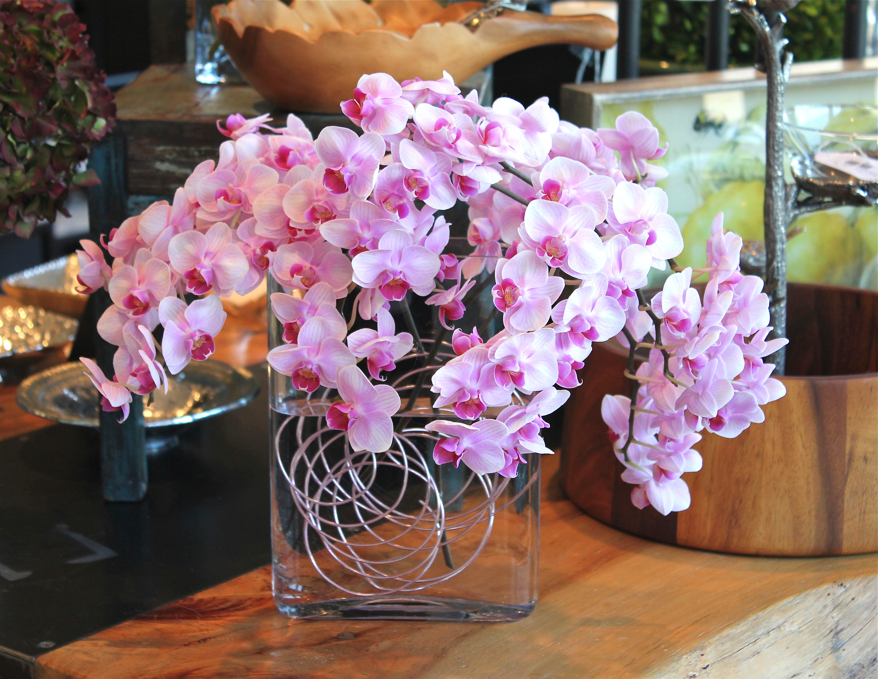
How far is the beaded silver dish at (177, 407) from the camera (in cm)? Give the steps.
Opposite edges: (16, 393), (258, 390)
True span ≈ 22.5 cm
Apparent span = √((258 - 16)² + (393 - 390)²) = 242 px
Focal length ≈ 2400 px
Depth = focal length × true span / apparent span = 2400 × 22.5 / 242 = 223.1 cm
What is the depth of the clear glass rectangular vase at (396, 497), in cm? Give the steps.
Opposite edges: (413, 308), (413, 619)
True span ≈ 23.0 cm
Apparent span = 619 - 308 = 311 px
Depth = focal length × true span / apparent span = 2400 × 23.0 / 311 = 177.5 cm
